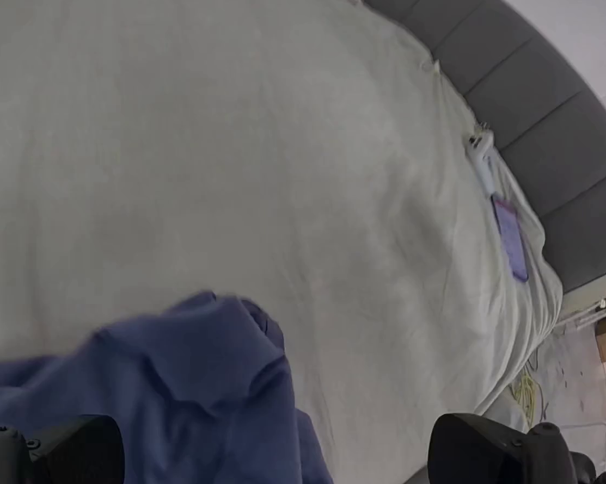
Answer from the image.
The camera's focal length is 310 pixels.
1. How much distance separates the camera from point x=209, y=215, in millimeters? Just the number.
224
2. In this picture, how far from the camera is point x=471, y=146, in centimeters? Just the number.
53
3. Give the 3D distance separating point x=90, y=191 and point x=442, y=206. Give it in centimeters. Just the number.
40
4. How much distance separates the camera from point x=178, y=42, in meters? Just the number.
0.29
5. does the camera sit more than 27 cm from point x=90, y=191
No
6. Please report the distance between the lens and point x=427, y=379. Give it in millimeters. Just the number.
266
